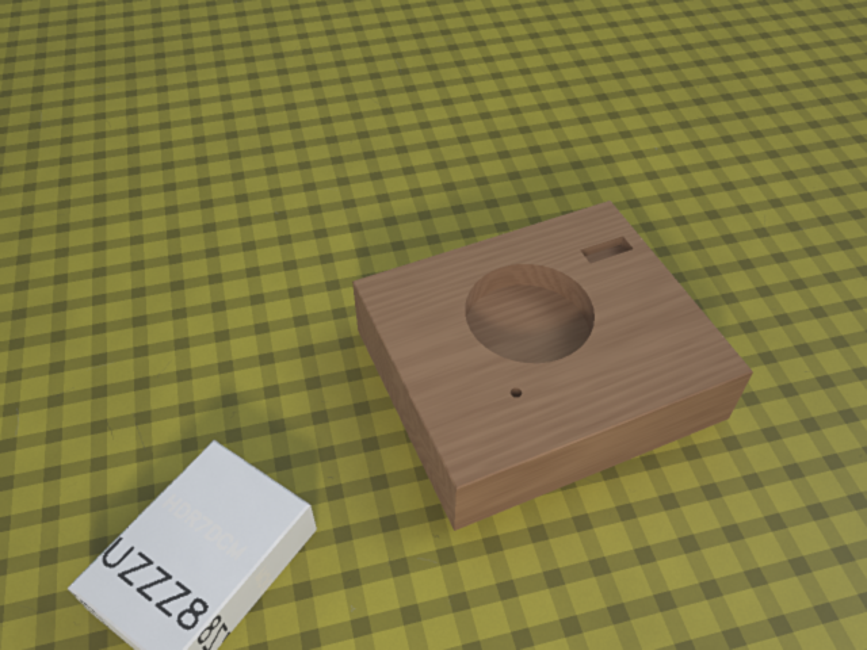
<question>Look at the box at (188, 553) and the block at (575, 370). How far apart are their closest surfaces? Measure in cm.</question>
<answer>4.3 centimetres</answer>
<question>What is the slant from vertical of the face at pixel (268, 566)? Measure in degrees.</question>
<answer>0°</answer>
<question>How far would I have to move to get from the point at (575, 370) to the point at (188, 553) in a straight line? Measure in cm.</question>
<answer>14.1 centimetres</answer>
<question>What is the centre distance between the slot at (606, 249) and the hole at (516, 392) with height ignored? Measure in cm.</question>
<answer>7.9 centimetres</answer>
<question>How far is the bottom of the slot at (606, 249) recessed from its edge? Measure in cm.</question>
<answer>0.5 centimetres</answer>
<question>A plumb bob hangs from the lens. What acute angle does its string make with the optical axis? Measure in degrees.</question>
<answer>39°</answer>
